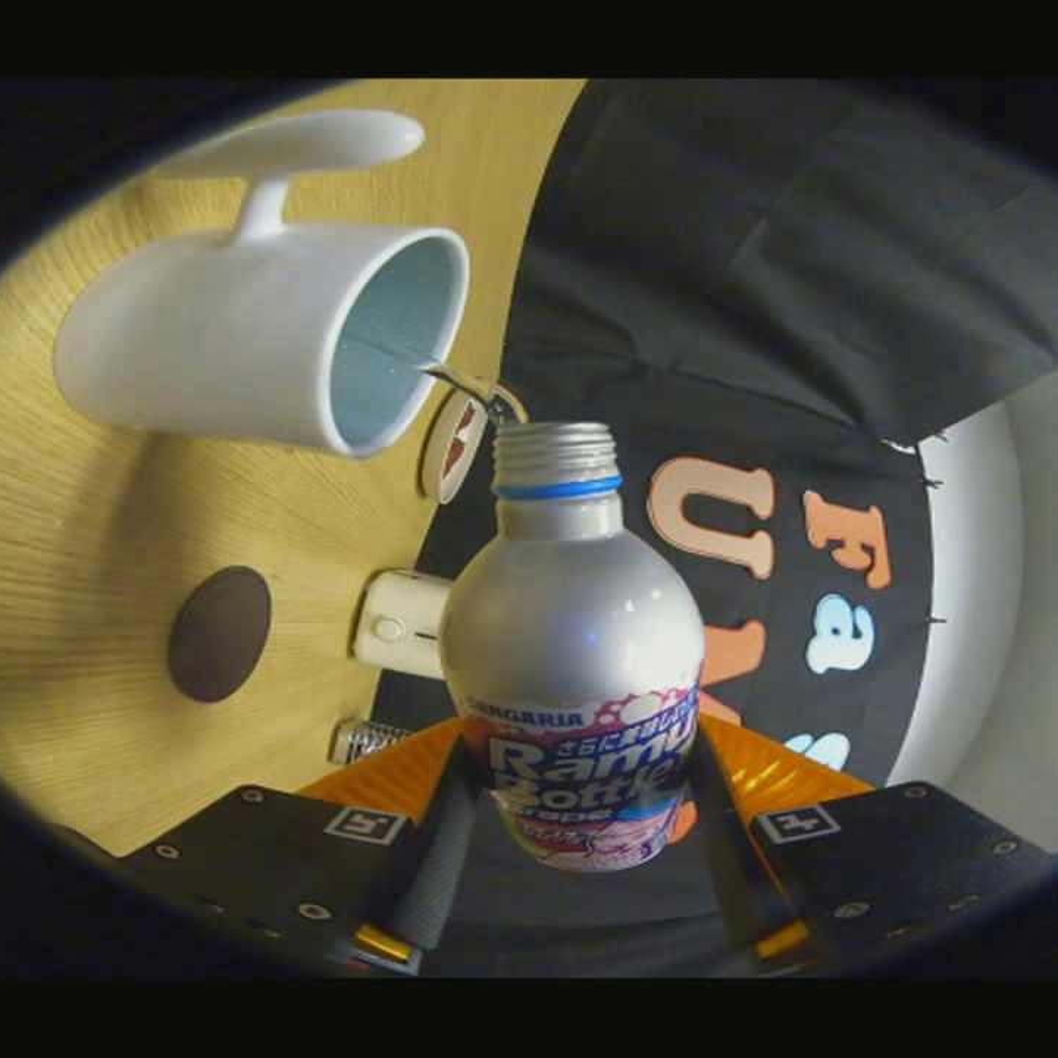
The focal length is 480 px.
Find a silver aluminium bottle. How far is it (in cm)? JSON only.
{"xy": [567, 622], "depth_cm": 9.3}
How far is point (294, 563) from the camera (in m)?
0.301
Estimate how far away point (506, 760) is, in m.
0.104
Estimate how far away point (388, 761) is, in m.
0.105
